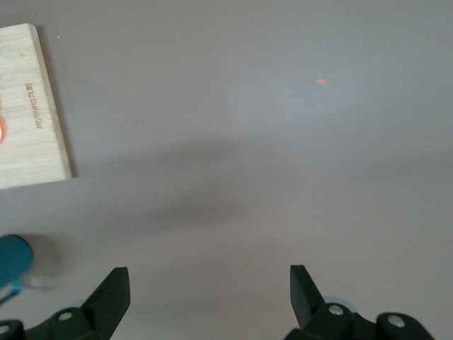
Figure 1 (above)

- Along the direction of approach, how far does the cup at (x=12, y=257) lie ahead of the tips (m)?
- I'd say 0.271 m.
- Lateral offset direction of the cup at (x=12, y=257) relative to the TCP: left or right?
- Going by the photo, left.
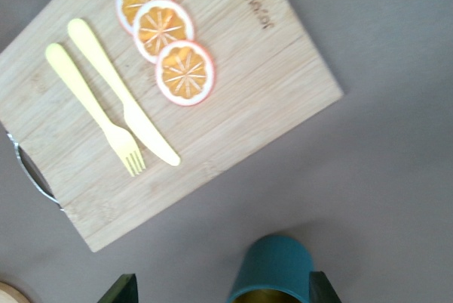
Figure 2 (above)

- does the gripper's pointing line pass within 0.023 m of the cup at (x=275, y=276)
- No
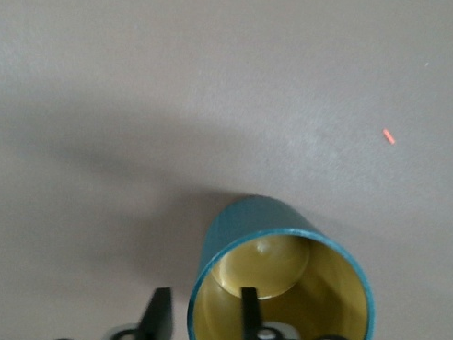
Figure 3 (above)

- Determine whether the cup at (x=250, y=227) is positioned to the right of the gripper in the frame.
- Yes
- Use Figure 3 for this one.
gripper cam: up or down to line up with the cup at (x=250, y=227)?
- Up, as the camera sees it.
